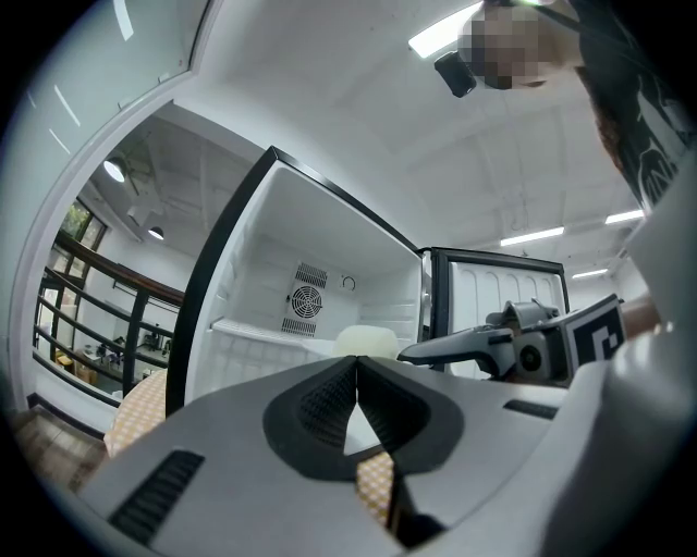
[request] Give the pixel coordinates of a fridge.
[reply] (304, 293)
